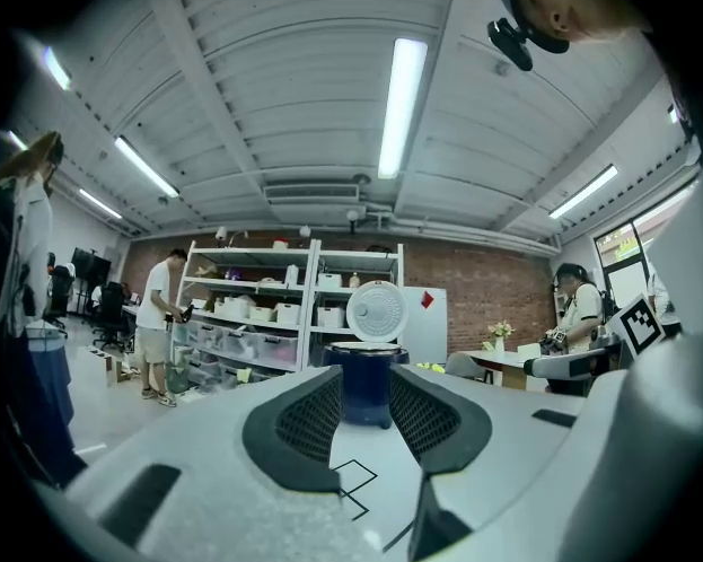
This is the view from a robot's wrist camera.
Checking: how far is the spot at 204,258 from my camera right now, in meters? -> 2.214
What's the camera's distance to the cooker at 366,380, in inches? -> 15.4
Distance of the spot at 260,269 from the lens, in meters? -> 2.487
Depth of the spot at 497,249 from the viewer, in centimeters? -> 253.7
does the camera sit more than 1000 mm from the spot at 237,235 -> Yes.
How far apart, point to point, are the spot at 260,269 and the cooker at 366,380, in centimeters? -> 258.5
